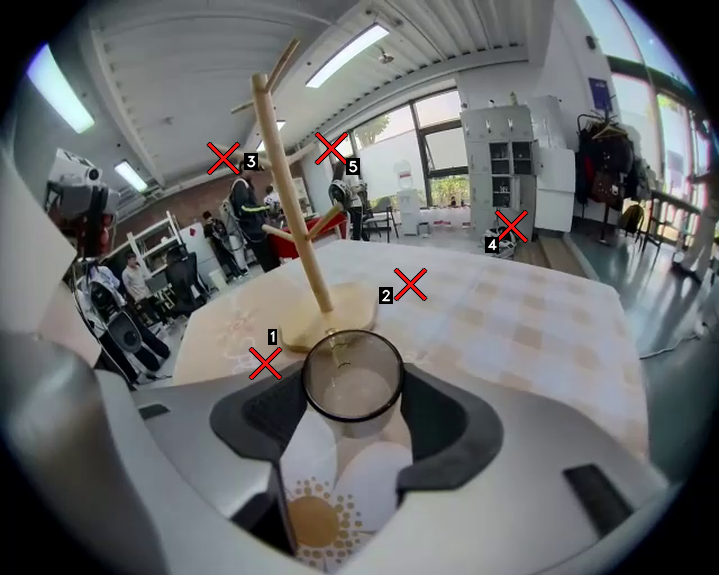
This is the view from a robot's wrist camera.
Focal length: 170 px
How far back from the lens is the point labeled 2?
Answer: Its depth is about 0.28 m.
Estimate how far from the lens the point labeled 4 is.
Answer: It's roughly 1.80 m from the lens.
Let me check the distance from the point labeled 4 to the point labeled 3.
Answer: Straight line: 6.10 m.
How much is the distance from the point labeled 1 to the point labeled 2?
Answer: Estimated: 0.25 m.
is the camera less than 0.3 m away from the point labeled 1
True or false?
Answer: True
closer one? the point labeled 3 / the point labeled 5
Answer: The point labeled 3 is in front.
